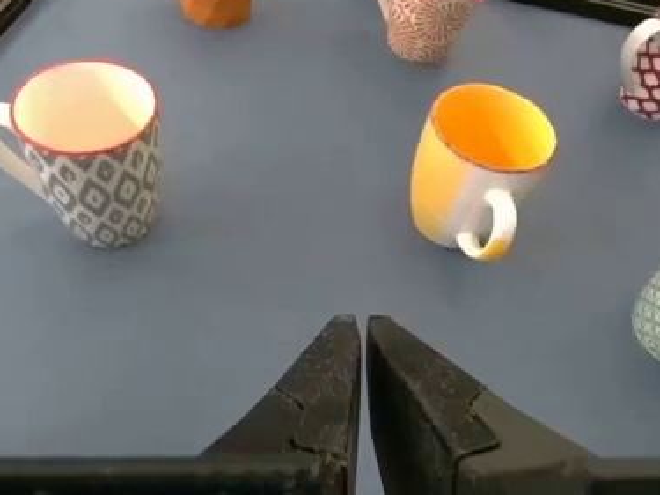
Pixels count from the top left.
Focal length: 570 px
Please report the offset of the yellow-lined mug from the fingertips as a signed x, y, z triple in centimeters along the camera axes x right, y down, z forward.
[12.1, -9.4, 31.1]
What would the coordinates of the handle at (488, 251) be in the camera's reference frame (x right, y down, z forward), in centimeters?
[11.5, 0.7, 37.1]
